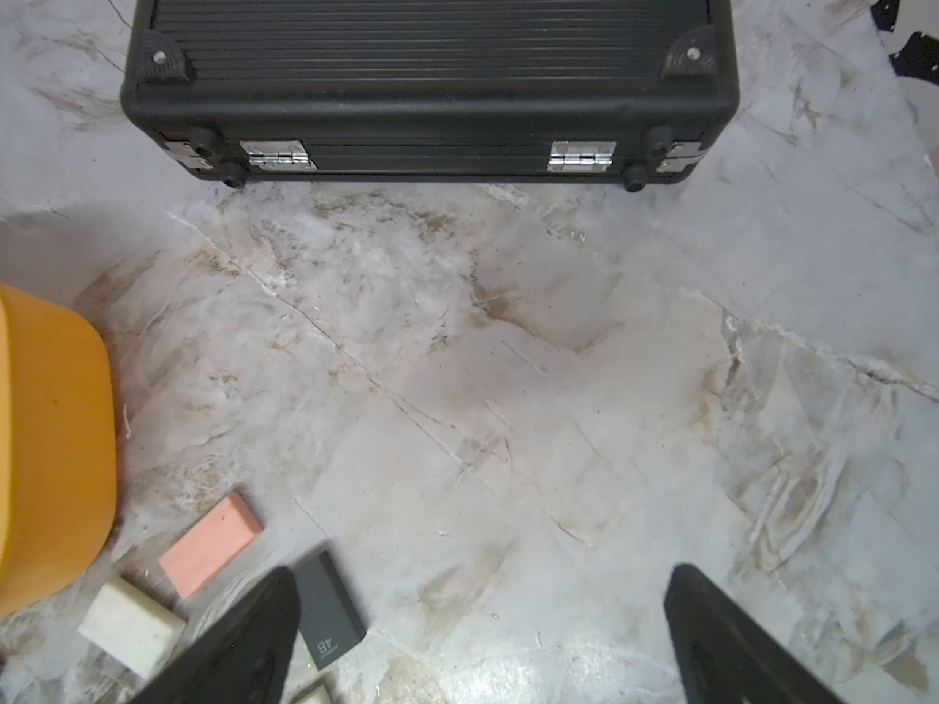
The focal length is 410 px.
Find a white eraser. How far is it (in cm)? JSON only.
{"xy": [127, 624], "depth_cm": 20.4}
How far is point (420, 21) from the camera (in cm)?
19.7
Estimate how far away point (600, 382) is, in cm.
22.9
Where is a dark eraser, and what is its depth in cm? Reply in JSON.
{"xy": [331, 629], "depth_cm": 20.1}
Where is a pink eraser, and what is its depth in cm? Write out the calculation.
Location: (225, 530)
Endpoints: (192, 527), (227, 564)
Size in pixels = √((227 − 192)² + (564 − 527)²) = 51 px
True size ≈ 2.5 cm
Depth = focal length × true size ÷ size in pixels = 410 × 2.5 ÷ 51 = 20.1 cm
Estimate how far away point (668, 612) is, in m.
0.097
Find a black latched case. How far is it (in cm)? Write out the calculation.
Location: (282, 83)
Endpoints: (122, 89), (737, 89)
Size in pixels = 737 − 122 = 615 px
True size ≈ 28.6 cm
Depth = focal length × true size ÷ size in pixels = 410 × 28.6 ÷ 615 = 19.1 cm
